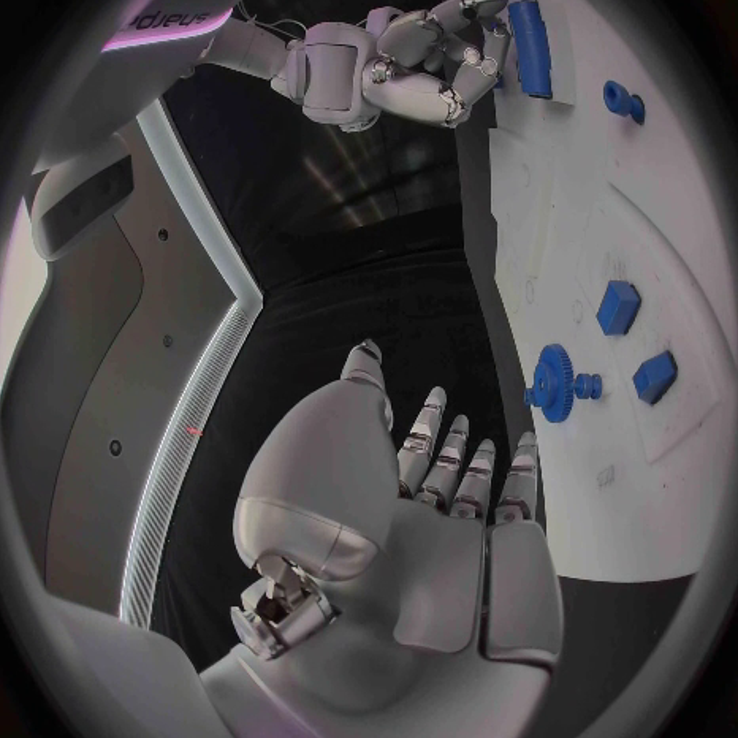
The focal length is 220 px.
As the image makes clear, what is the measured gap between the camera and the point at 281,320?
122.0 centimetres

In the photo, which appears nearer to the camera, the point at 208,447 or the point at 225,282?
the point at 208,447

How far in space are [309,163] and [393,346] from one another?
0.770 metres

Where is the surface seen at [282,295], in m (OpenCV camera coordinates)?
(-0.589, -0.404, 1.388)

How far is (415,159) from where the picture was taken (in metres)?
0.726

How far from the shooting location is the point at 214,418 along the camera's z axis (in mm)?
1006

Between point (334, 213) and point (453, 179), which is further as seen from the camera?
point (334, 213)

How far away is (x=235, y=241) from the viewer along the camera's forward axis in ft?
3.798

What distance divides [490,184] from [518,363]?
0.723 ft

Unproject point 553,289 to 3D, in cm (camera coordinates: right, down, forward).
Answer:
(16.4, -5.8, 14.7)

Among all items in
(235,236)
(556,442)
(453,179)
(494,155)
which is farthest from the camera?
(235,236)

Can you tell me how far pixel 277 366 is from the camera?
3.324ft

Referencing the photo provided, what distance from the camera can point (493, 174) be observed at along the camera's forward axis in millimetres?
215

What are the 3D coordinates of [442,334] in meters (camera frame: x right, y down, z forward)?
(0.265, -0.099, 0.754)

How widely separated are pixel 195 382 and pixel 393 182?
4.264 ft

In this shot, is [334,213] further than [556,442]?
Yes

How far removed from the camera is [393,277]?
1.024 metres

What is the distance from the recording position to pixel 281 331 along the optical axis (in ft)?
3.812

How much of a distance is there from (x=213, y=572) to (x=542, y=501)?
3.404ft

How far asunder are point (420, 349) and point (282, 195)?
36.25 inches

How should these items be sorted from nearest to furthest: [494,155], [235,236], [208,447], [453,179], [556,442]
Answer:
1. [556,442]
2. [494,155]
3. [453,179]
4. [208,447]
5. [235,236]

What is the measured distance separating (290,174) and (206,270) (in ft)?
2.139

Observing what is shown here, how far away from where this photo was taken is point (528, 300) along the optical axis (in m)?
0.207
